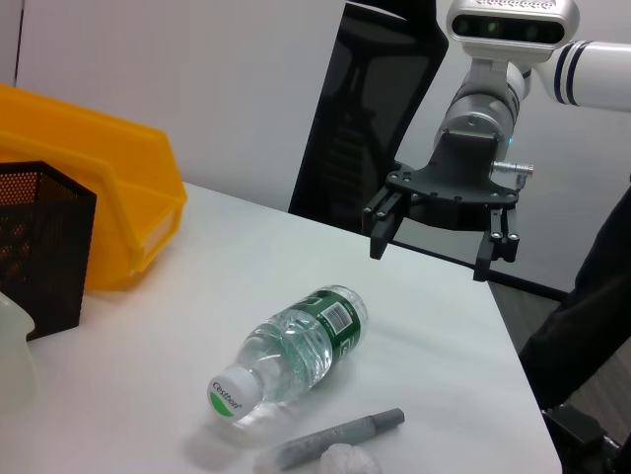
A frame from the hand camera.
- right or left: where does the bottle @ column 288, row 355 have to go to get to the yellow bin @ column 119, row 158?
- Left
- Regarding the picture, is the yellow bin @ column 119, row 158 down or up from the bottle?
- Up
- Is the bottle slimmer than 2.5 centimetres?
- No
